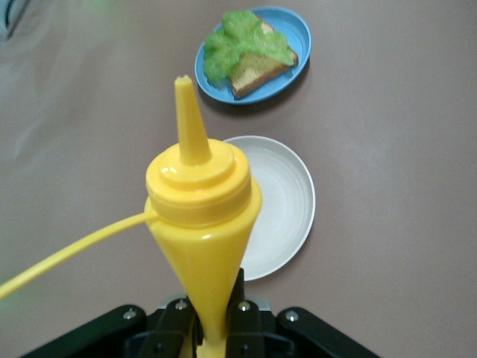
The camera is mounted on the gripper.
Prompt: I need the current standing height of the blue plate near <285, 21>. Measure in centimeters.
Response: 2.5 cm

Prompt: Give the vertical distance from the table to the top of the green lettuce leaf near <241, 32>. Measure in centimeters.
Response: 5.4 cm

